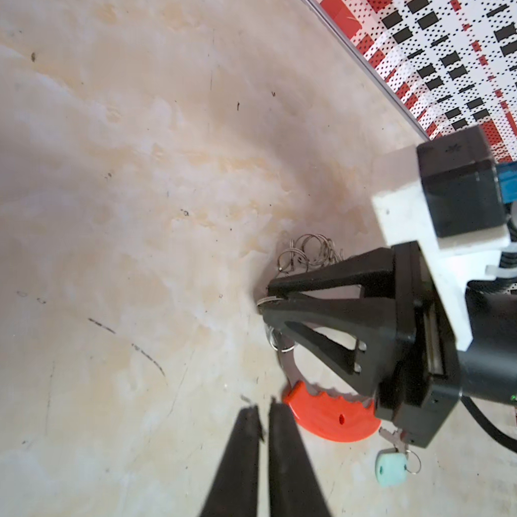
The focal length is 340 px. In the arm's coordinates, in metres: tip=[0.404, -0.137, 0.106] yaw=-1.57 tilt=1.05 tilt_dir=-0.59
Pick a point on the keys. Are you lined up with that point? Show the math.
Keys: pixel (391, 466)
Where the gripper would land if lowered straight down: (117, 403)
Gap right in the image ≈ 0.253 m
Gap up in the image ≈ -0.066 m
Image right, in the arm's axes = (cos(yaw), sin(yaw)) = (cos(-1.57), sin(-1.57)) = (0.001, -1.000)
Image up, in the arm's axes = (-sin(yaw), cos(yaw)) = (1.000, 0.001)
Move = gap right × image right + gap up × image up = 0.253 × (0.001, -1.000) + (-0.066) × (1.000, 0.001) = (-0.066, -0.253) m
Goal = tip + move = (0.404, -0.137) + (-0.066, -0.253) = (0.338, -0.390) m
Distance to move = √((-0.066)² + (-0.253)²) = 0.261 m
Lined up (within 0.02 m)? 0.261 ≥ 0.02, so no
